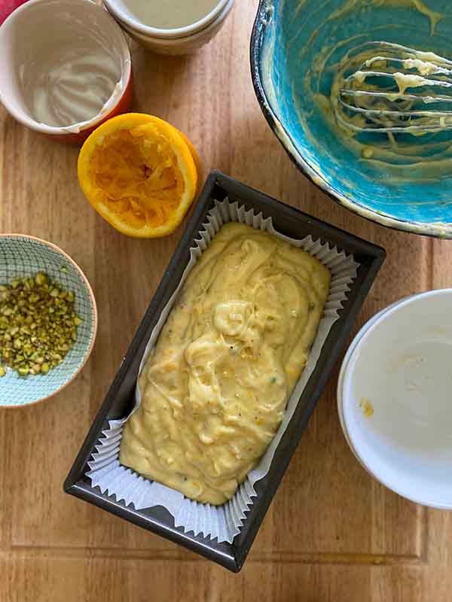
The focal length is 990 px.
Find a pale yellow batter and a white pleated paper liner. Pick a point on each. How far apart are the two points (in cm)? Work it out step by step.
Pale yellow batter: at (226, 363), depth ≈ 65.4 cm
White pleated paper liner: at (243, 497), depth ≈ 65.7 cm
Difference in the image plane ≈ 9.0 cm
Depth difference = 65.7 - 65.4 = 0.3 cm
Straight-line distance = sqrt(difference in the image plane^2 + depth difference^2) = sqrt(9.0^2 + 0.3^2) = 9.0 cm
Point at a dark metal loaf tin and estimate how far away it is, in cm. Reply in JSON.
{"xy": [308, 397], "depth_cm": 62.6}
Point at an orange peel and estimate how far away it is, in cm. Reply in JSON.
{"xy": [139, 174], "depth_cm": 67.6}
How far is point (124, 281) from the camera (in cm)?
70.3
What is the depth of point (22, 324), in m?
0.70
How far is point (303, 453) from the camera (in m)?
0.70
